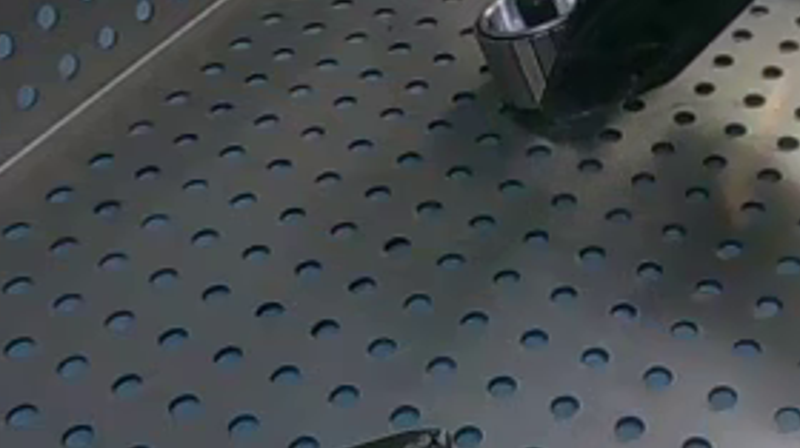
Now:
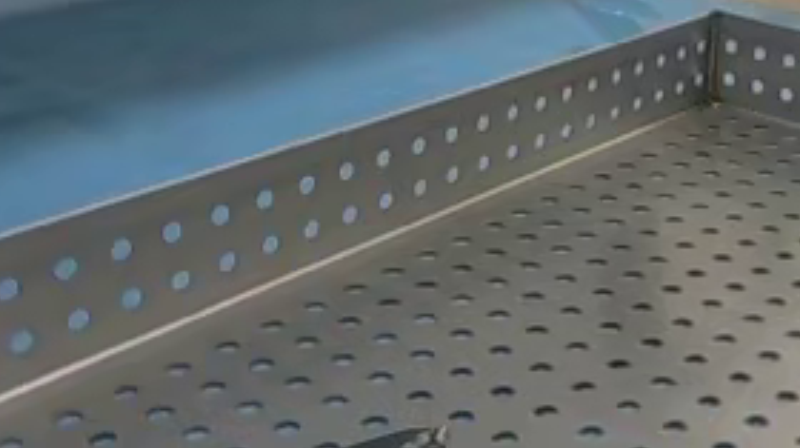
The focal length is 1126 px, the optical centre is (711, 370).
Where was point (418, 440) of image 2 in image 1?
on the gripper
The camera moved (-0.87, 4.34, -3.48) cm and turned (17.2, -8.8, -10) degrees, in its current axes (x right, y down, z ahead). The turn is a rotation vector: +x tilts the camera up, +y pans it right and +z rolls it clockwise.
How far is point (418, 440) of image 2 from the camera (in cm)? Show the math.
Match in image 1: it moves with the camera, so can't triangulate
Depth by eye ≈ 9.7 cm
